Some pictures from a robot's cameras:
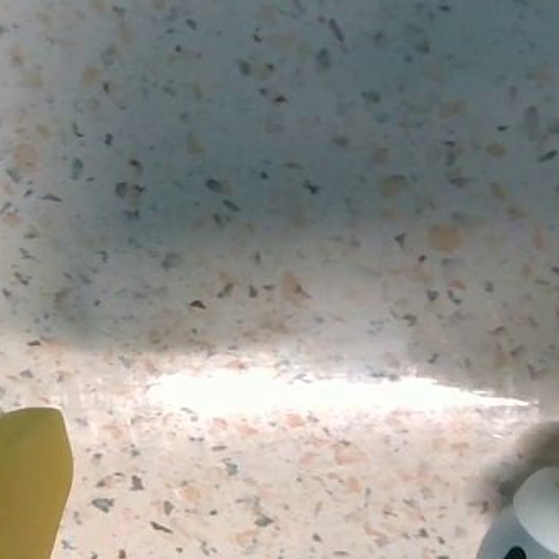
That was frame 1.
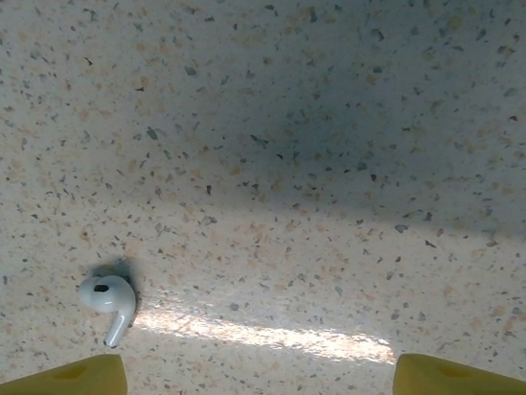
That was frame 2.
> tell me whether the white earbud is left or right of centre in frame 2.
left
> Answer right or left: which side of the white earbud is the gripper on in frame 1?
left
